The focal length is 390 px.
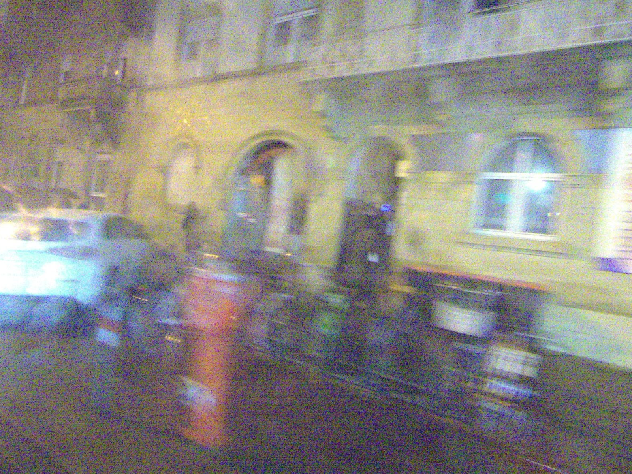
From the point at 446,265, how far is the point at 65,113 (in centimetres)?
1392

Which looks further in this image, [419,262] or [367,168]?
[367,168]

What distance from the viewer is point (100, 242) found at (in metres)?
5.35

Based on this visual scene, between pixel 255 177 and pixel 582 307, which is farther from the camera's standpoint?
pixel 255 177

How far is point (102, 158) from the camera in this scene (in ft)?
48.0

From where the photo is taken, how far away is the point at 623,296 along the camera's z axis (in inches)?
245

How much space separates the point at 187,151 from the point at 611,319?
11071 mm

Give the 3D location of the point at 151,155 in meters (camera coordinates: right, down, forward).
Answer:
(-5.34, -2.54, 12.61)

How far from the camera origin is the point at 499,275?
712cm

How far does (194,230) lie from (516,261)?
715 cm

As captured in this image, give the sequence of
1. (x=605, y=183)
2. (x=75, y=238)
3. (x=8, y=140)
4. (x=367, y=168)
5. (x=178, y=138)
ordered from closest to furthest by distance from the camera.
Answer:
(x=75, y=238)
(x=605, y=183)
(x=367, y=168)
(x=178, y=138)
(x=8, y=140)

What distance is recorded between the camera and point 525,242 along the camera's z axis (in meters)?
6.90

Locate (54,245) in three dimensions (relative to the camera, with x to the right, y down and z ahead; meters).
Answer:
(-3.29, 0.11, 4.82)

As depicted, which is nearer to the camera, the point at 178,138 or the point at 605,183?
the point at 605,183

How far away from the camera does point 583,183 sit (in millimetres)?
6601

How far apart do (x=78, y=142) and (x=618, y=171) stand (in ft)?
52.7

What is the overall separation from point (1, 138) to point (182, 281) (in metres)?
20.5

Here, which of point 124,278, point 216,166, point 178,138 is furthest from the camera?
point 178,138

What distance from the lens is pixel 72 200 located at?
14.8 metres

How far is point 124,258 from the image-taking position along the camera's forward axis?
19.4 ft

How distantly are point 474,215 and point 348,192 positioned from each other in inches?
114

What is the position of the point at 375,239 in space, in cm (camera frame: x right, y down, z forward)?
(105, 5, 703)

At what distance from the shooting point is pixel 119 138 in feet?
44.1
